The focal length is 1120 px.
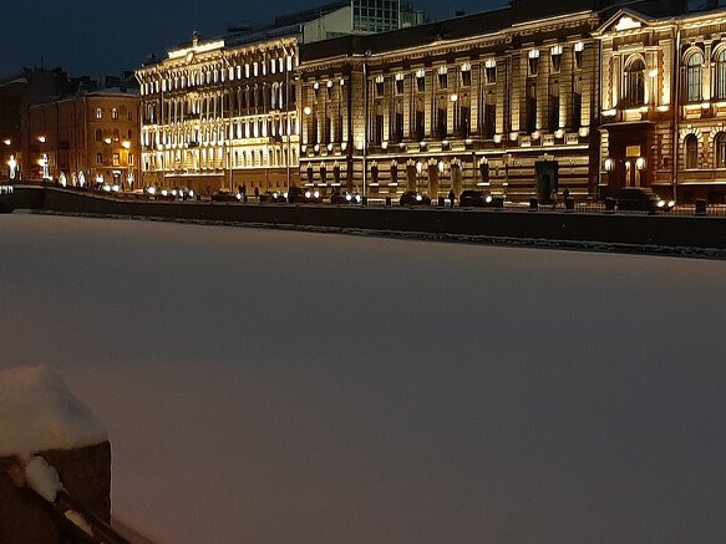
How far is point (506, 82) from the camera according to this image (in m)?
73.3

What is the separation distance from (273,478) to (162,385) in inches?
168

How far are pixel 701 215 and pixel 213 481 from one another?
91.7ft

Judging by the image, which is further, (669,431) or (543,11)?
(543,11)

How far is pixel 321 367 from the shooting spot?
44.6ft

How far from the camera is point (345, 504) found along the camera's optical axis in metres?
7.72

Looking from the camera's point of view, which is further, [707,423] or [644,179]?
[644,179]

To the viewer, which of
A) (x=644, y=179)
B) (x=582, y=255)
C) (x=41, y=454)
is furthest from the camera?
(x=644, y=179)

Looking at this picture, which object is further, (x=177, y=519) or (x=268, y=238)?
(x=268, y=238)

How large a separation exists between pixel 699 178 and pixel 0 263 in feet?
131

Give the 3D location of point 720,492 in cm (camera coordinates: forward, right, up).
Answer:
(796, 255, -157)

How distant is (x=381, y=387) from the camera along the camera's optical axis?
40.2 feet

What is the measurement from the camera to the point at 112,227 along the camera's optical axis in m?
57.6

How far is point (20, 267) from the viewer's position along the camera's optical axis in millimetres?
30748

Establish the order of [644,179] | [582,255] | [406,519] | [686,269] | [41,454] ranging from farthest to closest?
[644,179] → [582,255] → [686,269] → [406,519] → [41,454]

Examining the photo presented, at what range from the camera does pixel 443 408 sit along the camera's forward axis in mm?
11008

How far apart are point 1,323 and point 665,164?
49688mm

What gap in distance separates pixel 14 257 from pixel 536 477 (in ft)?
96.6

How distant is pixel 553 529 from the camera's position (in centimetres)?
709

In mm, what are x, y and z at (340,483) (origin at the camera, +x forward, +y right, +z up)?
(8261, -163, -1552)

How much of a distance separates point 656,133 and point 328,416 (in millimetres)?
54608

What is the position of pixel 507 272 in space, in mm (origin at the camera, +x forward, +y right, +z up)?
(28405, 3682, 3)

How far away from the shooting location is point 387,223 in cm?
4582
